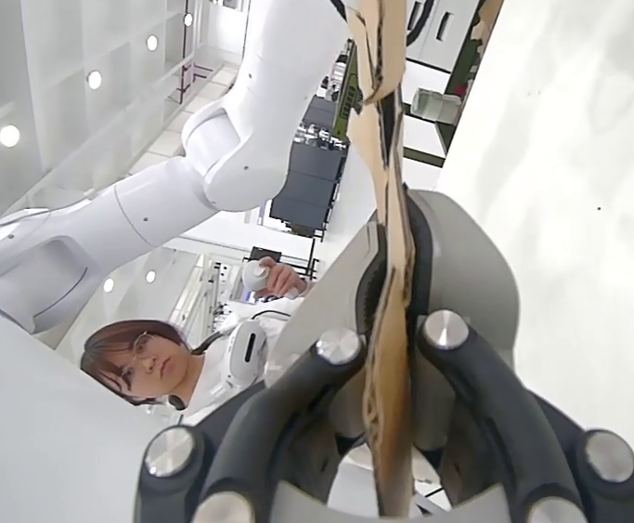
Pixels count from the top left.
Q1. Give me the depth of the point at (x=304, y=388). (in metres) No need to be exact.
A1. It's 0.08 m away.

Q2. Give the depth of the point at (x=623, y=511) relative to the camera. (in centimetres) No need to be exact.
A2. The point at (x=623, y=511) sits about 6 cm away.

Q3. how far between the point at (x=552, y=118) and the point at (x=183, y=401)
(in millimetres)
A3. Approximately 1032 mm.

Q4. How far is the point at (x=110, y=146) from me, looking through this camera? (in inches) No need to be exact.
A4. Its depth is about 244 in.

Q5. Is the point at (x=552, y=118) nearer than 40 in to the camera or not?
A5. Yes.

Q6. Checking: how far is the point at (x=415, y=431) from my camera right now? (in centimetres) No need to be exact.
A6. 10 cm, roughly.

